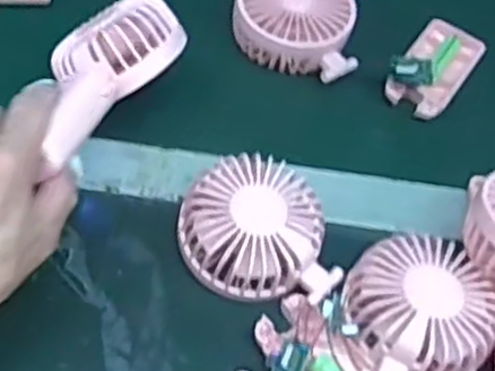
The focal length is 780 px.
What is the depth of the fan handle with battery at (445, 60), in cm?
57.7
